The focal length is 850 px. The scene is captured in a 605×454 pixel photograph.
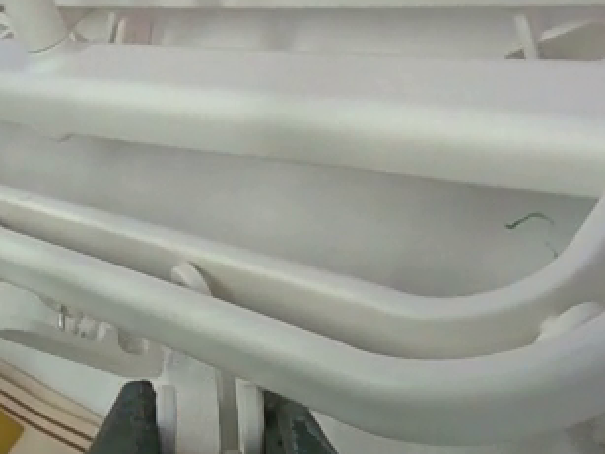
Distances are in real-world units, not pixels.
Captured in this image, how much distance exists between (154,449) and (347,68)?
0.310 feet

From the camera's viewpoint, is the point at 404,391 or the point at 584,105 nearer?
the point at 404,391

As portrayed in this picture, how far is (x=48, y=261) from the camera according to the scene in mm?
151

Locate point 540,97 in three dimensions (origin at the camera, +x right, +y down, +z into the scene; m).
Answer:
(0.039, -0.021, 0.148)

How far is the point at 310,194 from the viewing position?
241 millimetres

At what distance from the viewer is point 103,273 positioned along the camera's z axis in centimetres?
14.3

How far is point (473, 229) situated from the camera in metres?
0.212

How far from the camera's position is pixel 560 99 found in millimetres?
146

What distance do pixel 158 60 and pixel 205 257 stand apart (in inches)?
3.03

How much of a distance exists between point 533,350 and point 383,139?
0.211ft

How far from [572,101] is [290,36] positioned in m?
0.139

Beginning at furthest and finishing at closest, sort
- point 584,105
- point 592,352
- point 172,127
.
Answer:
point 172,127 → point 584,105 → point 592,352

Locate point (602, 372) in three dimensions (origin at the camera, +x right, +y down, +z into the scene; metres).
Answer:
(0.036, 0.018, 0.106)

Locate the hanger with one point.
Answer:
[282,119]

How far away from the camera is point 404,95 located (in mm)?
162

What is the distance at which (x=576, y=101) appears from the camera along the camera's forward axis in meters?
0.145

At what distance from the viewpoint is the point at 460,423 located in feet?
0.354

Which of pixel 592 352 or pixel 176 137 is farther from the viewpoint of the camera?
pixel 176 137
